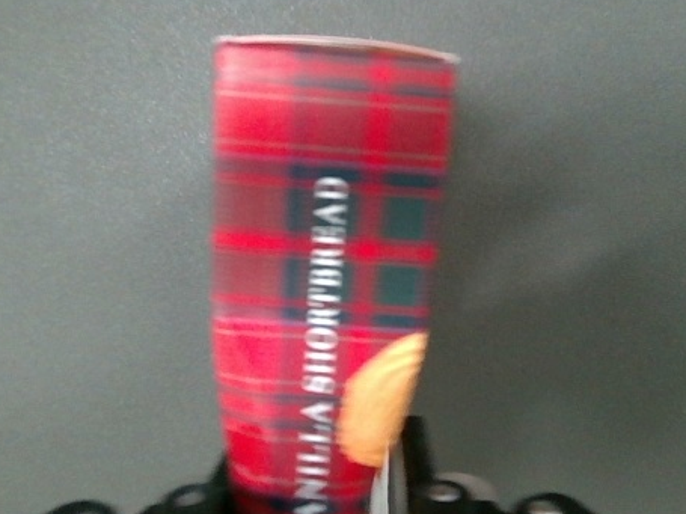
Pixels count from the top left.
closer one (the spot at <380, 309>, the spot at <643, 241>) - The spot at <380, 309>
